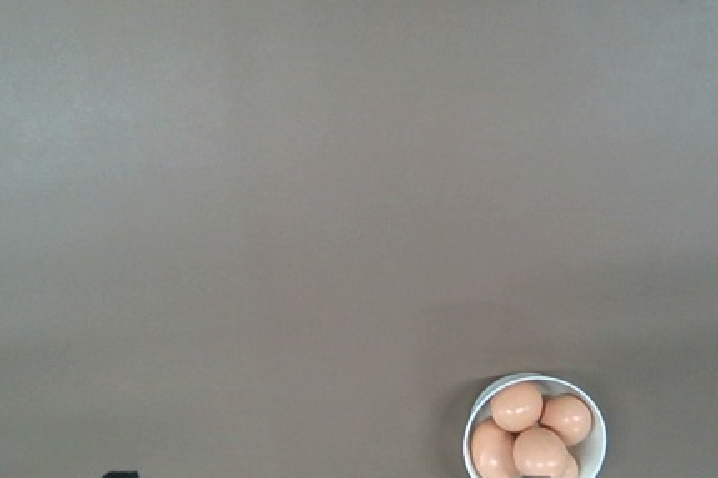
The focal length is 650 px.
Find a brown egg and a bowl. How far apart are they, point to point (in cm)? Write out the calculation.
Brown egg: at (517, 407), depth ≈ 52.1 cm
Bowl: at (592, 452), depth ≈ 53.8 cm
Gap across the image ≈ 7.9 cm
Depth gap = 53.8 − 52.1 = 1.7 cm
Total distance = √(gap across the image² + depth gap²) = √(7.9² + 1.7²) = 8.1 cm
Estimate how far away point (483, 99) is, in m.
0.54
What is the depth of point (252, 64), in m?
0.53
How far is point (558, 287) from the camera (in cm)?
55.9
